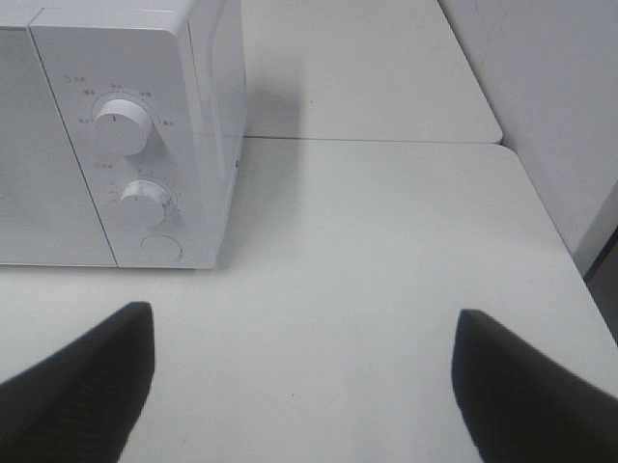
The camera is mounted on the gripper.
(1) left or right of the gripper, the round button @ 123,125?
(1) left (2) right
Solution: (1) left
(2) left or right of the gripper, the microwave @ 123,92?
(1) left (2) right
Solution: (1) left
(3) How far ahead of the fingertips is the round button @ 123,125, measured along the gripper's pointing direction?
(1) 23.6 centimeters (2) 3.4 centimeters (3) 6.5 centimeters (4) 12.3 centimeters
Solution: (1) 23.6 centimeters
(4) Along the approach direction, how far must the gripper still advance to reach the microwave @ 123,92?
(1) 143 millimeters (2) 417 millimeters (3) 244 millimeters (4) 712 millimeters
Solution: (3) 244 millimeters
